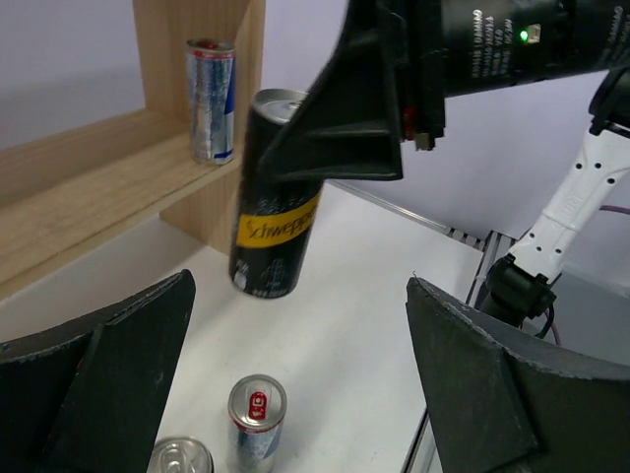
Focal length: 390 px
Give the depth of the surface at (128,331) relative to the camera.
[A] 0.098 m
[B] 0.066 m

A

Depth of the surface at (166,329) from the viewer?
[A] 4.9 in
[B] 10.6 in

A

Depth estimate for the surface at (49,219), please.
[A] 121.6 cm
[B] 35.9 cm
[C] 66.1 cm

B

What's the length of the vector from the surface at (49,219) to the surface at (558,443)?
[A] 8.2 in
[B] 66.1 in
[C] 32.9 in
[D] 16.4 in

D

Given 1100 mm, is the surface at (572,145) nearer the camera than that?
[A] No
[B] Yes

B

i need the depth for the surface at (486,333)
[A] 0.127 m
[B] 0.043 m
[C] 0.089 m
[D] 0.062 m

C

